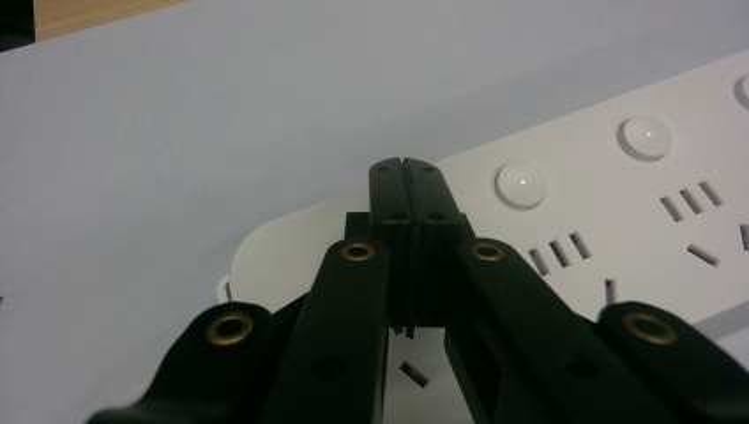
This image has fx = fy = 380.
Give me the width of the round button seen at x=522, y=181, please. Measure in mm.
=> 14 mm
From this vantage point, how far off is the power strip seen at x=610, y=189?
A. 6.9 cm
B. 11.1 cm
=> B
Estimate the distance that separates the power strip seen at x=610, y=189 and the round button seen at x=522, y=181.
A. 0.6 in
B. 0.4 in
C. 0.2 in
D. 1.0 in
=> D
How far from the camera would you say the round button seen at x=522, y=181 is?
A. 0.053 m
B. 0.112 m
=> B
